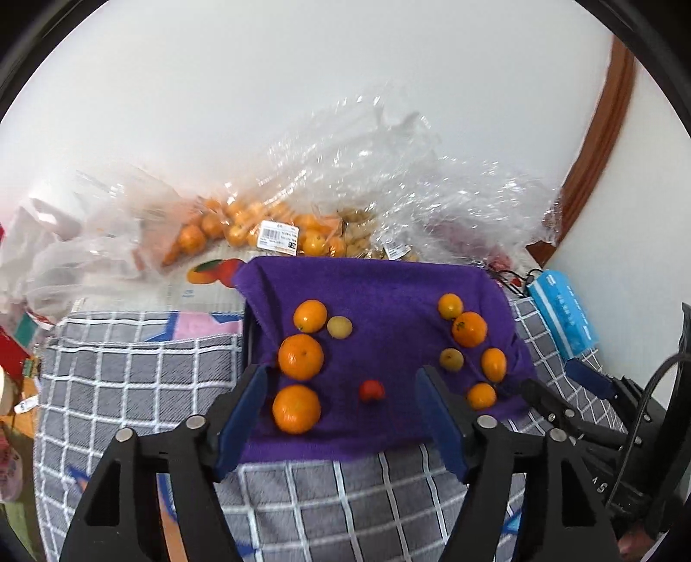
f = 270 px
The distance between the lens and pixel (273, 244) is 33.1 centimeters.
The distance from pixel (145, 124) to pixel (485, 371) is 56.2 centimeters.
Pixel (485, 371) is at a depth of 27.1 centimeters.
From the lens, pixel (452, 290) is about 34.7 centimeters away.
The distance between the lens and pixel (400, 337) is 29.3 centimeters.
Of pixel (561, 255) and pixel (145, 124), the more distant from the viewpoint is pixel (561, 255).
